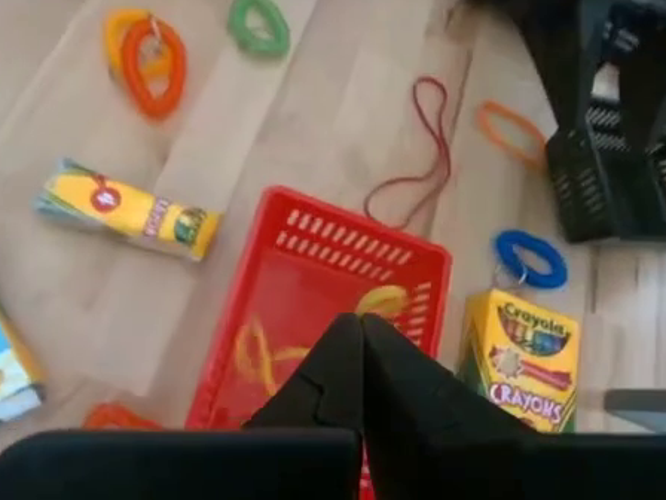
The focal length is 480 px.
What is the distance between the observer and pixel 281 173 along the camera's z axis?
1.069ft

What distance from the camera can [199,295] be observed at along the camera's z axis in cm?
28.5

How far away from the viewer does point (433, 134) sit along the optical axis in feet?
1.238

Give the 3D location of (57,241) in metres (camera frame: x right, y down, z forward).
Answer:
(-0.156, -0.005, 0.268)

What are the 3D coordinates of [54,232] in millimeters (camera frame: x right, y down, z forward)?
(-159, -10, 269)

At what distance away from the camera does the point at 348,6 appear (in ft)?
1.274

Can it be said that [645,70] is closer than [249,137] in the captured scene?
Yes

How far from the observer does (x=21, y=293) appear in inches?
10.01

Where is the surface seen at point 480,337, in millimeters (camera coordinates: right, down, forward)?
(94, 55, 311)

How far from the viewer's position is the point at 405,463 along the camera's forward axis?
6.8 cm

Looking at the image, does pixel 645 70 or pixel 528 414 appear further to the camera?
pixel 528 414

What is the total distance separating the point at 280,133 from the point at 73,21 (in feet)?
0.500

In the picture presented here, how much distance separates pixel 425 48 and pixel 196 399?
330mm

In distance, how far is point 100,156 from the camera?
11.40 inches

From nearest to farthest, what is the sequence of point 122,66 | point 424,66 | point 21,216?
point 21,216 → point 122,66 → point 424,66

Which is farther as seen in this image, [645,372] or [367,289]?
[645,372]

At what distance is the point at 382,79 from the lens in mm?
378

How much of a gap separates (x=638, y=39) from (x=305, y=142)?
20.7 cm

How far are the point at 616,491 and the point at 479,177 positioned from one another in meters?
0.365

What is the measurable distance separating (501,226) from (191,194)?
0.229 m

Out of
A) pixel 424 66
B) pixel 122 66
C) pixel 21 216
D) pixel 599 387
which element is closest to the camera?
pixel 21 216

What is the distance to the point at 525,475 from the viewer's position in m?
0.038

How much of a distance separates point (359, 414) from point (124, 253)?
0.814 ft
